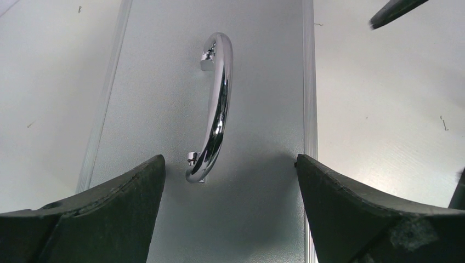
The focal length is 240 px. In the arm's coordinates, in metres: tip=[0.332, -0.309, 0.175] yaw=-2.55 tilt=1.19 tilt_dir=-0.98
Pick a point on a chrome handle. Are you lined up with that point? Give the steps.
Chrome handle: at (217, 57)
Where the gripper would land, going straight down: (231, 161)
Error right in the picture ≈ -0.007 m
Error up in the picture ≈ 0.051 m
Picture right, in the arm's axes = (cos(yaw), sin(yaw)) = (cos(-2.55), sin(-2.55)) = (-0.830, -0.558)
Picture up, in the arm's axes = (-sin(yaw), cos(yaw)) = (0.558, -0.830)
Move = error right * picture right + error up * picture up = -0.007 * (-0.830, -0.558) + 0.051 * (0.558, -0.830) = (0.034, -0.038) m
Goal = tip + move = (0.332, -0.309) + (0.034, -0.038) = (0.366, -0.347) m
Length of the move = sqrt(0.034^2 + (-0.038)^2) = 0.051 m
Lined up (within 0.02 m)? 0.051 >= 0.02, so no
